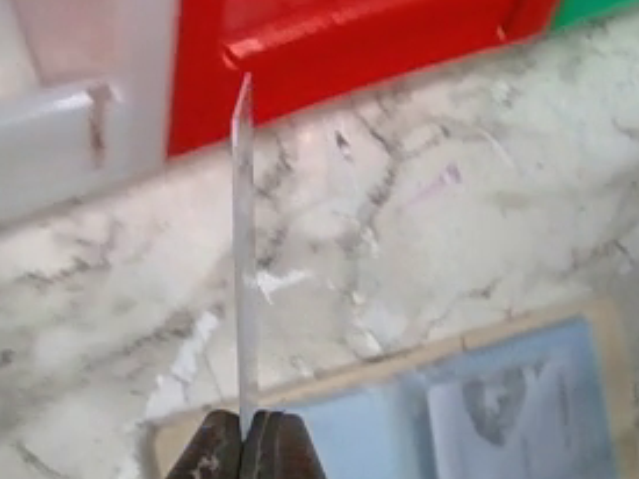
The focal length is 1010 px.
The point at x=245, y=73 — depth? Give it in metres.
That's 0.222 m.
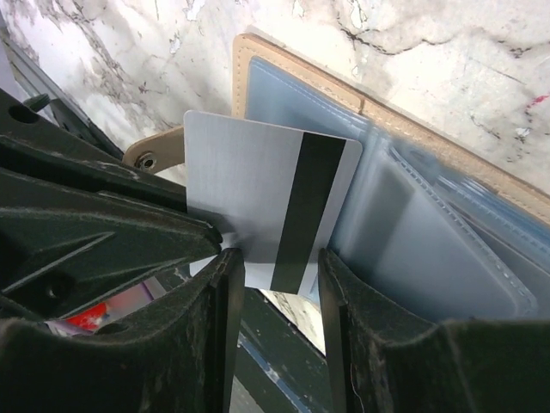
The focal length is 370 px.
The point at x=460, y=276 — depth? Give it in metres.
That's 0.102 m.
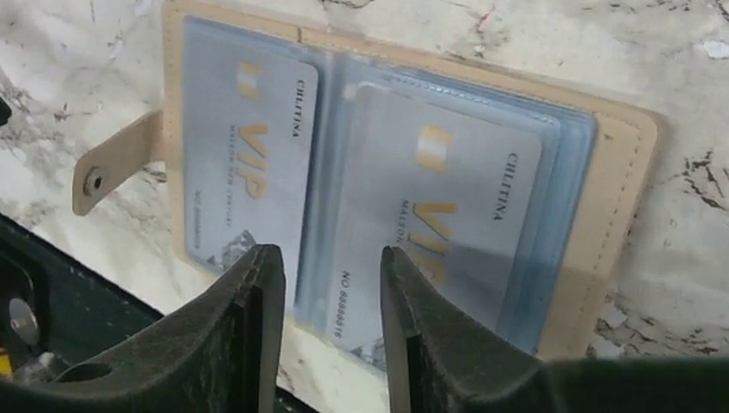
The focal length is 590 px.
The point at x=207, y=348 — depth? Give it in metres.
That's 0.084 m.
